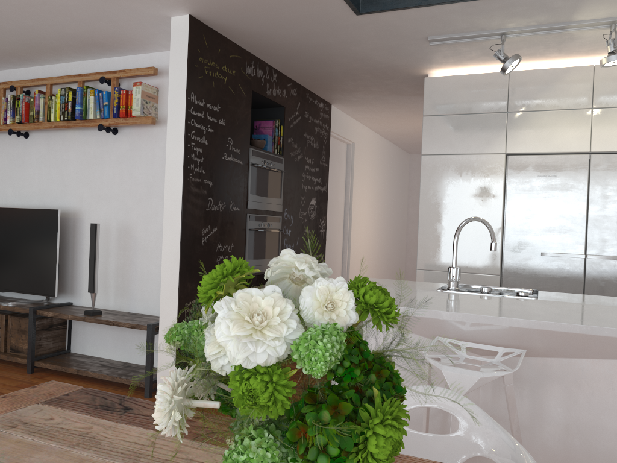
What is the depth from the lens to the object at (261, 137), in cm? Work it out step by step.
Edge pixels: (251, 145), (272, 145)
Actual span parallel to the image plane ≈ 17.5 cm
Span in pixels = 272 − 251 = 21 px
Focal length ≈ 530 px
Depth = focal length × actual span / span in pixels = 530 × 17.5 / 21 = 441.7 cm
